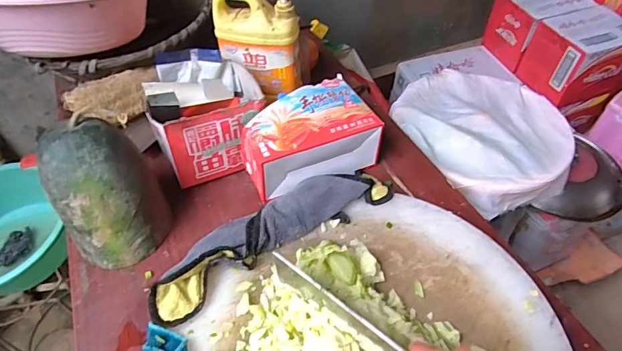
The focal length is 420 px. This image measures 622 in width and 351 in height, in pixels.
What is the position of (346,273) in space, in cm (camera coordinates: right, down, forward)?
(4.2, 11.9, 50.7)

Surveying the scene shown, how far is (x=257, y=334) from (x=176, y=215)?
0.28 m

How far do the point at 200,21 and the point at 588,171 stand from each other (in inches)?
39.91

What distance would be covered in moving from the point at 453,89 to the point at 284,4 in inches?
17.57

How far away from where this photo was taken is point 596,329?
1.40m

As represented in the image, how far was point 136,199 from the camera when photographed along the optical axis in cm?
58.6

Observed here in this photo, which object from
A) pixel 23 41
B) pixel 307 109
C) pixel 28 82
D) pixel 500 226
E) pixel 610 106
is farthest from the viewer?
pixel 610 106

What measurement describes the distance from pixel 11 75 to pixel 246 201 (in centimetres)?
82.2

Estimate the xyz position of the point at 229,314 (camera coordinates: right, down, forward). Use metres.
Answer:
(-0.100, 0.170, 0.513)

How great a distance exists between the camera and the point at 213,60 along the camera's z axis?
2.393 feet

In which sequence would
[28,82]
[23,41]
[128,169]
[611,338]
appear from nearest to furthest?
[128,169]
[23,41]
[28,82]
[611,338]

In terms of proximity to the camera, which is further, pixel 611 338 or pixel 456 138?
pixel 611 338

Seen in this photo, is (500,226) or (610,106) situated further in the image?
(610,106)

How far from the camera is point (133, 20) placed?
2.675ft

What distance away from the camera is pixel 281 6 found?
697 mm

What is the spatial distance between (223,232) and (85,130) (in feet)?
0.72

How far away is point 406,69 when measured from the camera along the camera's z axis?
1.58m

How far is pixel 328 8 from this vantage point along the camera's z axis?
1631mm

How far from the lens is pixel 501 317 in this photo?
1.647 feet

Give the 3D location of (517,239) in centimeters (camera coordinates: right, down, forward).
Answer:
(55.9, 17.2, 113.1)

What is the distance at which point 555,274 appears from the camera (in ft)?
4.40

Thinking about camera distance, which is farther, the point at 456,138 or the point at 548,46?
the point at 548,46

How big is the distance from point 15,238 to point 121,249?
775 millimetres
